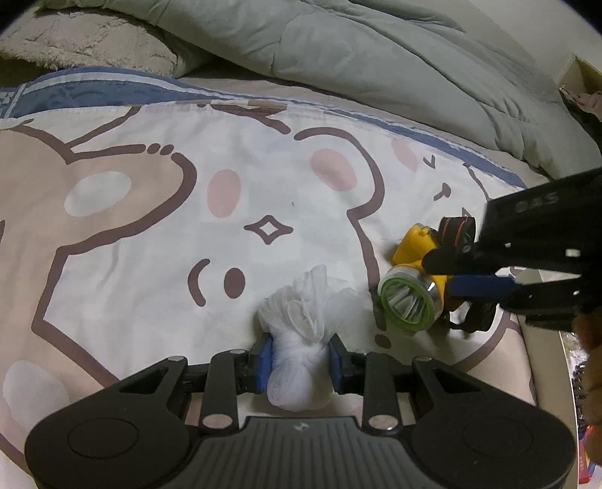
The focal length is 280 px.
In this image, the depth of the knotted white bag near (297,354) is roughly 13.1 centimeters.
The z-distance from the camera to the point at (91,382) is 12.4 centimeters.
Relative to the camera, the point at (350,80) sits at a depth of 37.8 centimeters.
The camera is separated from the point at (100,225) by 17.4 centimeters.
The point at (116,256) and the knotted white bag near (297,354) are 14.4 centimeters apart.
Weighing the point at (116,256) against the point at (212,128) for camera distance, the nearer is the point at (116,256).
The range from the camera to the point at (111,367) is 13.5 centimeters.
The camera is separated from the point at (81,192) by 17.7 centimeters.
